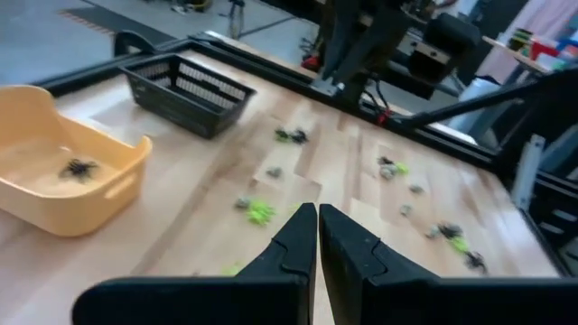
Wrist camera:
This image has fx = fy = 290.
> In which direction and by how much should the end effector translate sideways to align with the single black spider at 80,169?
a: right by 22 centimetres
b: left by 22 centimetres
b: left by 22 centimetres
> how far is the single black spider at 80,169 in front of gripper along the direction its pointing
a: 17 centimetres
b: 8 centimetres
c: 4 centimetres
a: 17 centimetres
